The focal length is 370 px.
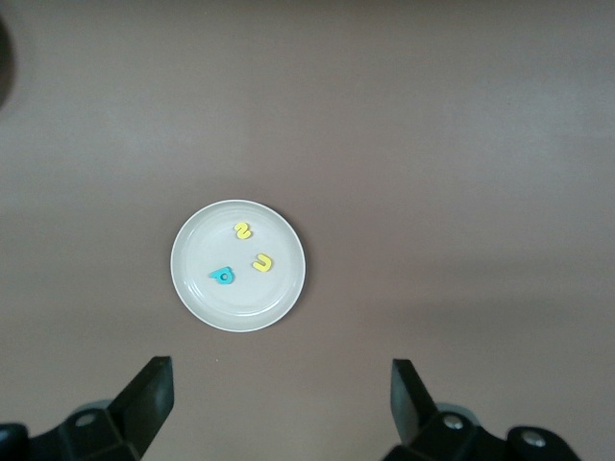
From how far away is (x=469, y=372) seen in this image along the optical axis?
58.0cm

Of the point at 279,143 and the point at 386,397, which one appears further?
the point at 386,397

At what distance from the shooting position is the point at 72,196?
0.562 meters

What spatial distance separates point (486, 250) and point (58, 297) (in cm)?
66.9

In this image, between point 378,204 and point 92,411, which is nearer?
point 92,411

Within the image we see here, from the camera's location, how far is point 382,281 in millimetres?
567

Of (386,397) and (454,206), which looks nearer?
(454,206)

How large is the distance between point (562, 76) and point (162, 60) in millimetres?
572

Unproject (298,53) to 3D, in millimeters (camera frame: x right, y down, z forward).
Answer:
(-16, -255, 528)

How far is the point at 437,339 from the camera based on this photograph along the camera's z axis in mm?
575

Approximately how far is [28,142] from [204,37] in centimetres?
30.8

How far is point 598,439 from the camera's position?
0.586 m

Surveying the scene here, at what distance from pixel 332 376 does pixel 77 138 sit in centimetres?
53.4

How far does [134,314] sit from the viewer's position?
1.916 feet

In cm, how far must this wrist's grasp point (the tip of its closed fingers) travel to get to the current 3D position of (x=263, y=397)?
48.3

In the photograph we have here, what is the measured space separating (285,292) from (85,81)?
429 mm

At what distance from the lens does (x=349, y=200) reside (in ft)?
1.813

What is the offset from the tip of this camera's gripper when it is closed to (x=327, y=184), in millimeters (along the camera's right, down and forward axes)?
(36, -129, 387)

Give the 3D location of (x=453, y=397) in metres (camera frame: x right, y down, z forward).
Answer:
(0.227, 0.262, 0.585)

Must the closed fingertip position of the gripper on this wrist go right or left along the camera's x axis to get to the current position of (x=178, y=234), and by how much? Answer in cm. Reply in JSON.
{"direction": "left", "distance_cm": 18.1}

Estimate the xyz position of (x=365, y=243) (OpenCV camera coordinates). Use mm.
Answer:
(84, 17, 560)

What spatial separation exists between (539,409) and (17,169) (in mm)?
891

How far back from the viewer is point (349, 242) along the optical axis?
0.560 metres

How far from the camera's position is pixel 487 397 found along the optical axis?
1.915 feet

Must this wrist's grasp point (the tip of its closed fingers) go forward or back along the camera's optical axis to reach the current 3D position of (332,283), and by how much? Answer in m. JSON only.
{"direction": "forward", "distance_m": 0.405}

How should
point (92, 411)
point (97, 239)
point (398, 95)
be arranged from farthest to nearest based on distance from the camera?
point (97, 239) → point (398, 95) → point (92, 411)

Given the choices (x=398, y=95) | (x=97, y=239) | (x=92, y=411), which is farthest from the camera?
(x=97, y=239)
